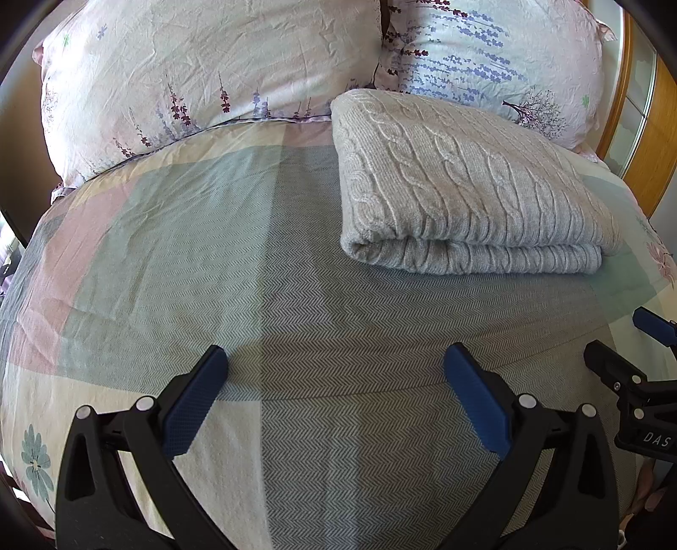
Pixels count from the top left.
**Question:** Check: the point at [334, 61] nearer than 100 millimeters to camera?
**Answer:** No

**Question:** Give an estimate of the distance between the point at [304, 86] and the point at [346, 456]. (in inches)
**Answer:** 12.7

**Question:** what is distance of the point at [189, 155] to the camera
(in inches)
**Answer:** 9.0

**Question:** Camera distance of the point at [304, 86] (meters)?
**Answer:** 0.232

